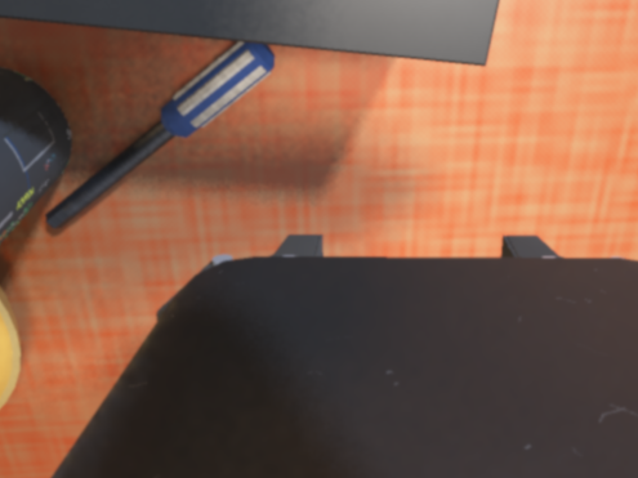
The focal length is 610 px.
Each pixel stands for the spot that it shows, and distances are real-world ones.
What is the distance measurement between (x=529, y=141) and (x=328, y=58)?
9.3 cm

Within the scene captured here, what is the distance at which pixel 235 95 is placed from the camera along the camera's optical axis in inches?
8.96

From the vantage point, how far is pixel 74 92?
0.239 m

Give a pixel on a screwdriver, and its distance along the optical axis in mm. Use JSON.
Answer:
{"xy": [175, 121], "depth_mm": 231}

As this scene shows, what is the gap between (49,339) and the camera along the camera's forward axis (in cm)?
29.7

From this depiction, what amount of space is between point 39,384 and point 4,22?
173mm

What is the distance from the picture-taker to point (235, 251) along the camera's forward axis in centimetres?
27.7

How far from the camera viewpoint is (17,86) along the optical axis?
0.728 ft

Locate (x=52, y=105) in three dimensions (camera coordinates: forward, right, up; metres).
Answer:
(0.233, -0.100, 0.051)

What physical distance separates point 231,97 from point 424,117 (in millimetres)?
79

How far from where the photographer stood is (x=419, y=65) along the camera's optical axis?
237 millimetres

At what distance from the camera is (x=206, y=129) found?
248mm

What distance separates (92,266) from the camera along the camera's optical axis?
0.278 metres

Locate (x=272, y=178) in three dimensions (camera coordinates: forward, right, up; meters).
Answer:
(0.260, -0.019, 0.026)

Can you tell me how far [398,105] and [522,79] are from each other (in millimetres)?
52
